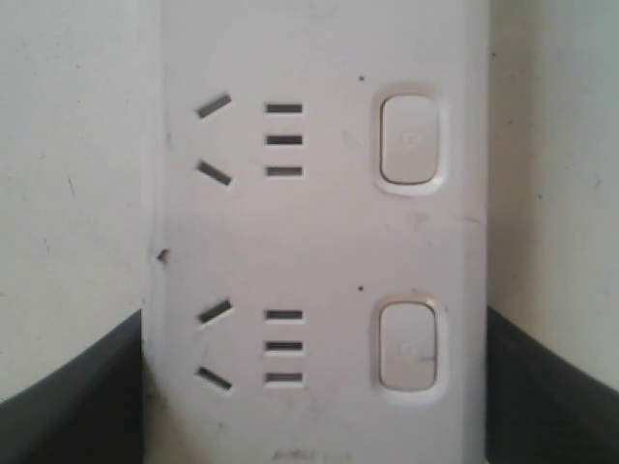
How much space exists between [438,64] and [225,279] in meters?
0.059

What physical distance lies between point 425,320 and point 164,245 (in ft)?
0.168

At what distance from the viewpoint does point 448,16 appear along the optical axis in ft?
0.308

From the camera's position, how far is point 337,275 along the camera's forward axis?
9.3 centimetres

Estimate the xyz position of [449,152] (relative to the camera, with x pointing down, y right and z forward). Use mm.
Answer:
(-11, 27, 92)

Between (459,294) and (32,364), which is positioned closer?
(459,294)

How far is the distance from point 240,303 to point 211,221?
15mm

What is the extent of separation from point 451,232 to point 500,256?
34 millimetres

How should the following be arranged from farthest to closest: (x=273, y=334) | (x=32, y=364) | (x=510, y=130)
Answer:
(x=32, y=364)
(x=510, y=130)
(x=273, y=334)

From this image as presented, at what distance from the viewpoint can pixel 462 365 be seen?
0.093m

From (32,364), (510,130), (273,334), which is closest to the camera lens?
(273,334)

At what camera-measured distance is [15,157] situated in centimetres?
14.7

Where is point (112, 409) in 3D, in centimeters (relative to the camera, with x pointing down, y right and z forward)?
(3.2, -3.2, 7.8)

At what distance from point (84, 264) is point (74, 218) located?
0.014 metres

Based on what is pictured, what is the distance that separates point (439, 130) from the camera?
0.093 m

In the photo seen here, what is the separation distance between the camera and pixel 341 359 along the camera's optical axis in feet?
0.304

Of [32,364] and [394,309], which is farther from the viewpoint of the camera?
[32,364]

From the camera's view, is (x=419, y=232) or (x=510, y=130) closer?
(x=419, y=232)

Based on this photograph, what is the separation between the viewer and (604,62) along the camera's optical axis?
11.1 centimetres

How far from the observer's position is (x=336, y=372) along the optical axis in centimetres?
9.2

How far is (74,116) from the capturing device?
0.467 ft

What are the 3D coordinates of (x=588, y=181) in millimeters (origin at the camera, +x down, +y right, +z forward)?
(-7, 66, 114)
